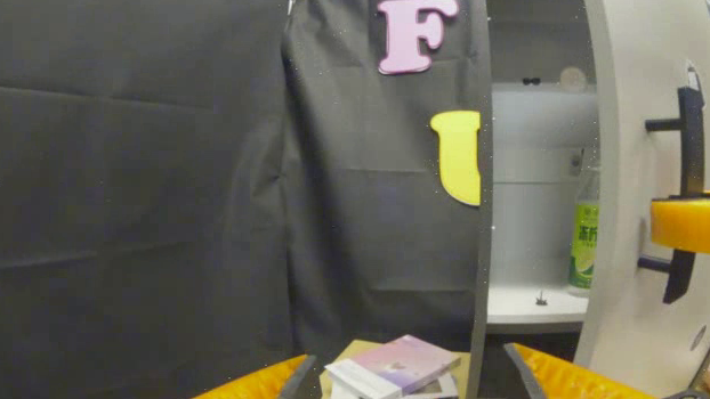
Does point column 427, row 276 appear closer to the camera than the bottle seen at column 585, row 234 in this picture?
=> Nope.
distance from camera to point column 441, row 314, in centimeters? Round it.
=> Looks like 118 centimeters.
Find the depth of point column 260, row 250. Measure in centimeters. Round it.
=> About 120 centimeters.
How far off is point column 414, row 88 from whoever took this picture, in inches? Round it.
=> Its depth is about 50 inches.
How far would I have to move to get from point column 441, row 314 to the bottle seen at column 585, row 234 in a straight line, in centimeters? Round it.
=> I get 80 centimeters.
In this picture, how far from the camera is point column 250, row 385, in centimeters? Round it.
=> Somewhere near 11 centimeters.
